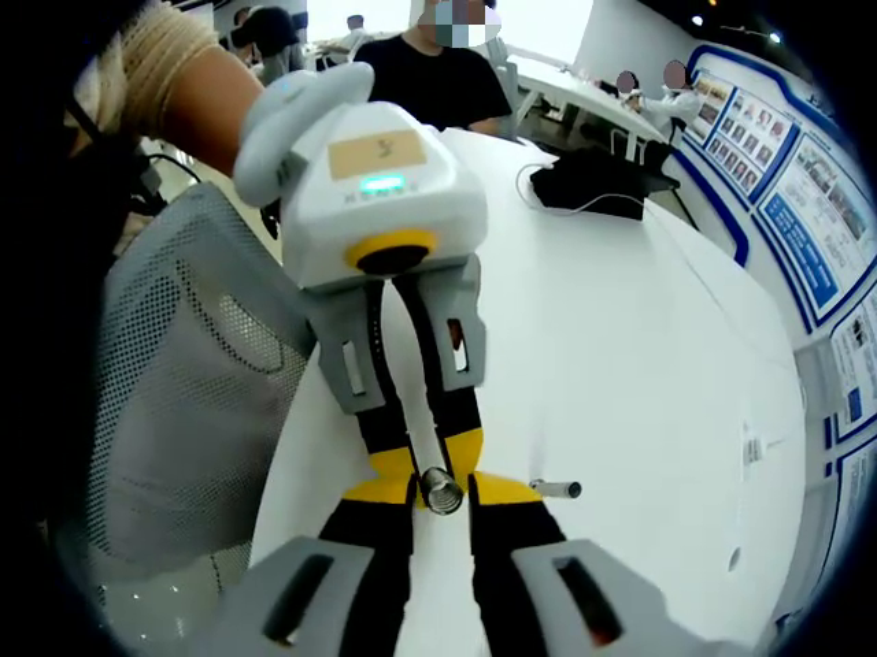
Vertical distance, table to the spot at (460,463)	7.1 centimeters.
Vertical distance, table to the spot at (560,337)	0.0 centimeters.
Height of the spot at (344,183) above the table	18.2 centimeters.
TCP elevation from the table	8.4 centimeters.
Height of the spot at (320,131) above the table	18.9 centimeters.
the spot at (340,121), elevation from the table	19.1 centimeters.
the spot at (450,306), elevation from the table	11.1 centimeters.
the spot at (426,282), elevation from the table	11.7 centimeters.
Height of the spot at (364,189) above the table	18.1 centimeters.
